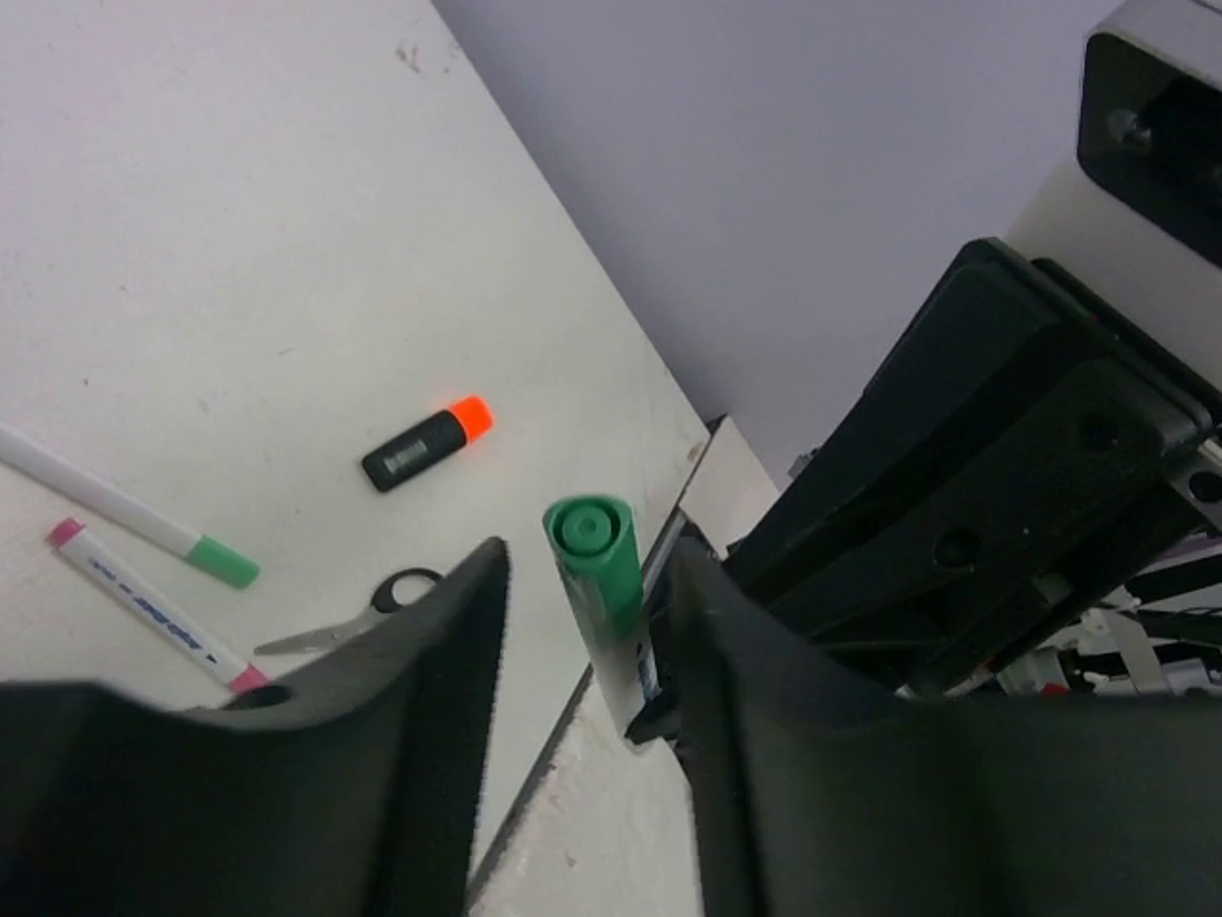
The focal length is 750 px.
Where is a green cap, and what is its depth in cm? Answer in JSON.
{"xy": [210, 554], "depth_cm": 33.2}
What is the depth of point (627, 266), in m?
0.79
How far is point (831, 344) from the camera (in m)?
0.76
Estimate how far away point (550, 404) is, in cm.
59.4
